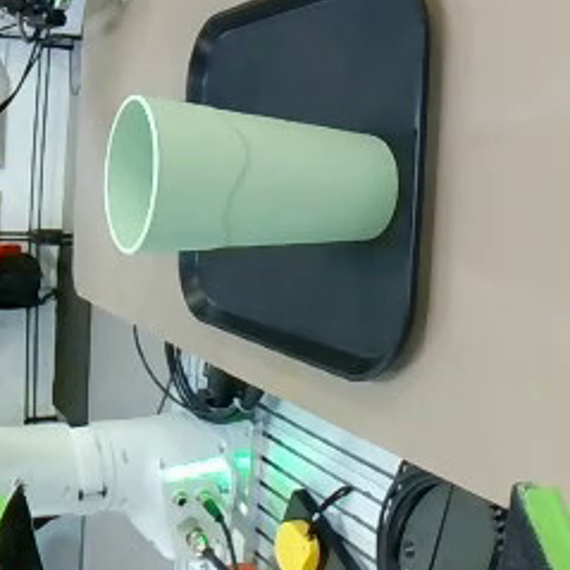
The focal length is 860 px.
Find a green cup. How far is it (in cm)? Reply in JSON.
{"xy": [201, 177], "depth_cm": 44.2}
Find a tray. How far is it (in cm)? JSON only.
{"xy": [327, 51], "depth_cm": 57.8}
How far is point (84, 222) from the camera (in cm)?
110.1
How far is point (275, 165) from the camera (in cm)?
46.6
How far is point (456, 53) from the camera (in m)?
0.462
